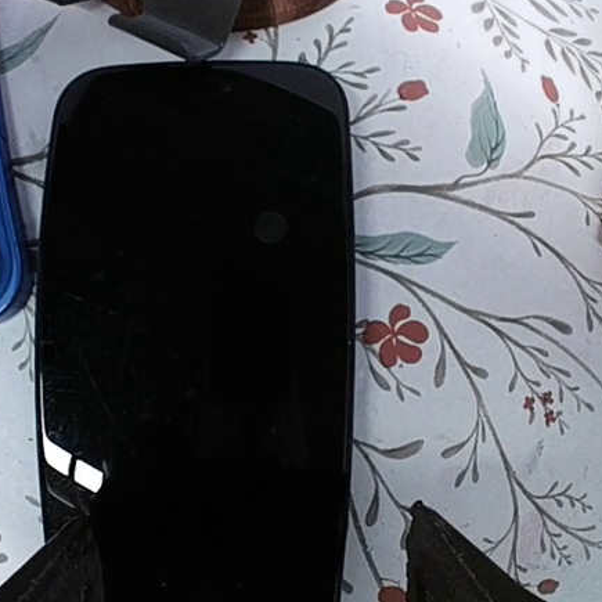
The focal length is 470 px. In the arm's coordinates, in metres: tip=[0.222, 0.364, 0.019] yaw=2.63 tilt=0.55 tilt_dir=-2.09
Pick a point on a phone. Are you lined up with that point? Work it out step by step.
Phone: at (197, 262)
Spot straight below the gripper: (253, 532)
Offset right in the picture ≈ -0.012 m
Offset up in the picture ≈ 0.062 m
Picture right, in the arm's axes = (cos(yaw), sin(yaw)) = (cos(2.63), sin(2.63)) = (-0.872, 0.490)
Picture up, in the arm's axes = (-sin(yaw), cos(yaw)) = (-0.490, -0.872)
Move = offset right × picture right + offset up × picture up = -0.012 × (-0.872, 0.490) + 0.062 × (-0.490, -0.872) = (-0.020, -0.060) m
Goal = tip + move = (0.222, 0.364) + (-0.020, -0.060) = (0.202, 0.304) m
Length of the move = √((-0.020)² + (-0.060)²) = 0.063 m
Lined up (within 0.02 m)? 0.063 ≥ 0.02, so no
